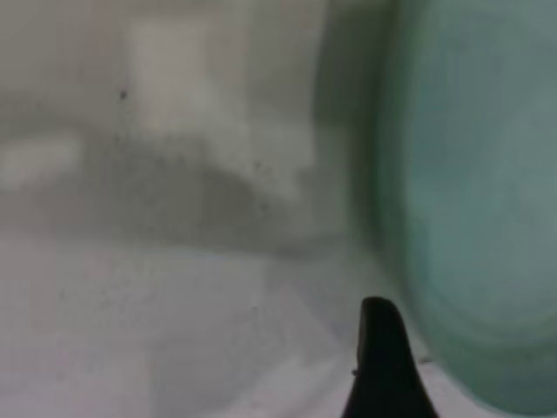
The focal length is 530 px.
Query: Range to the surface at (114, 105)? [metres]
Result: about 0.112 metres
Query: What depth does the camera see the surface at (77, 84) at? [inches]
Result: about 4.2 inches
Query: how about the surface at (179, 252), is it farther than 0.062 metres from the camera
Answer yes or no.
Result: yes
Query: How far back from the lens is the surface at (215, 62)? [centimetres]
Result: about 12.1 centimetres
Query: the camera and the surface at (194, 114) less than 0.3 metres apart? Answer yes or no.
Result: yes
